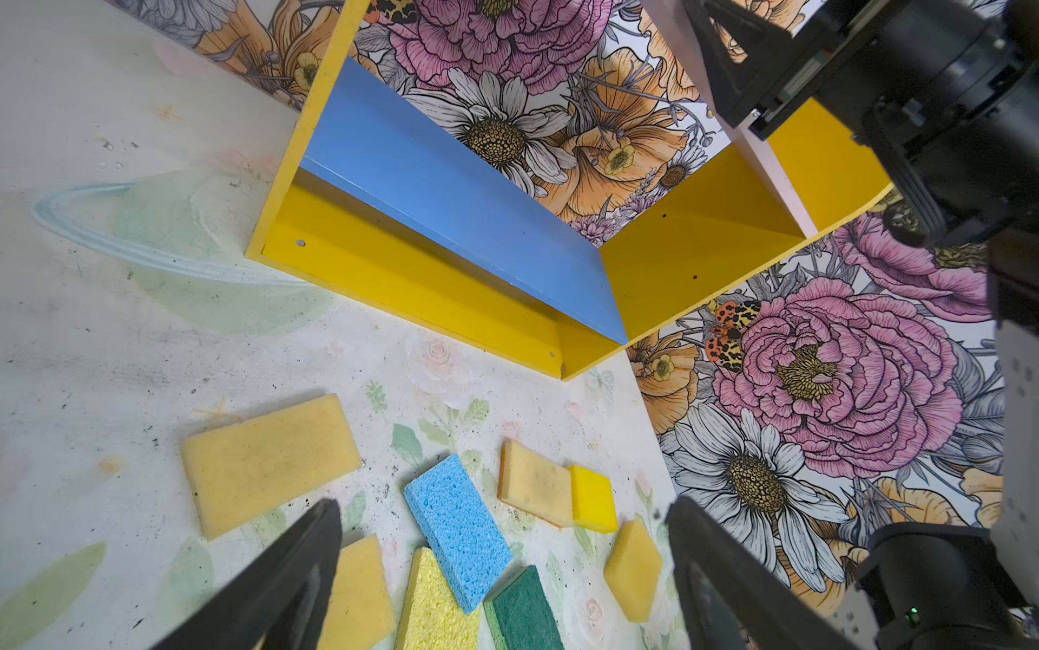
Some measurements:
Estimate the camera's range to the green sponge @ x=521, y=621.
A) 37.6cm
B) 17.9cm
A

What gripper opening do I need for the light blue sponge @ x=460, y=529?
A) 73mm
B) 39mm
A

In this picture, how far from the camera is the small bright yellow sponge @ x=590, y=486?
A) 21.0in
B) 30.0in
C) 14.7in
A

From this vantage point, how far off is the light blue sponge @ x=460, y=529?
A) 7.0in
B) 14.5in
B

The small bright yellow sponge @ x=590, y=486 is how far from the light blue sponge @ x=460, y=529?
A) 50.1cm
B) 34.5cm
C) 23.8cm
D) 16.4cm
C

